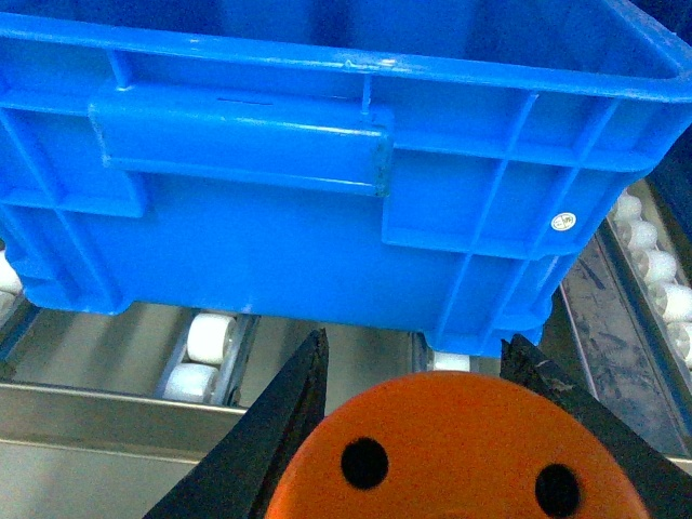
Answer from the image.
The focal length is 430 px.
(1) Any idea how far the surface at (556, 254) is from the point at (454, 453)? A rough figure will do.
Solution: The distance is about 153mm.
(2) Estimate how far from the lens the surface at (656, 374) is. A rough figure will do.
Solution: The surface at (656, 374) sits about 253mm away.
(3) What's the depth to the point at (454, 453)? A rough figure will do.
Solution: Somewhere near 59mm.
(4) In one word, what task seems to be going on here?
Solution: Handling
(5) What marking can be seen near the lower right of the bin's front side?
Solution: A small round whitish mark
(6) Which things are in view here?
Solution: A blue plastic bin, a metal rack with white rollers, and a gripper with black fingers and an orange part with two dark holes.
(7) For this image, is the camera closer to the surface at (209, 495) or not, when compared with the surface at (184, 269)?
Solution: Yep.
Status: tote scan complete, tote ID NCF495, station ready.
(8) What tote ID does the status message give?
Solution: The status message gives the tote ID as NCF495.
